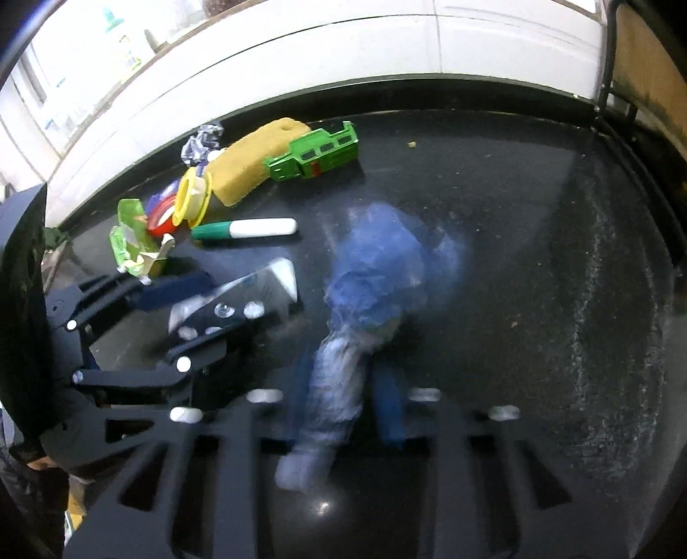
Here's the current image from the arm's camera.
- Tell me how far into the scene the crinkled blue-and-silver foil wrapper at column 365, row 292 sits, measured from the camera. Tell me briefly.
- Maybe 9.5 centimetres.
- Is distance camera to the spot at pixel column 255, row 202 smaller than 9 centimetres? Yes or no?
- no
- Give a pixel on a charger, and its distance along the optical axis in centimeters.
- I don't see the charger anywhere in the frame.
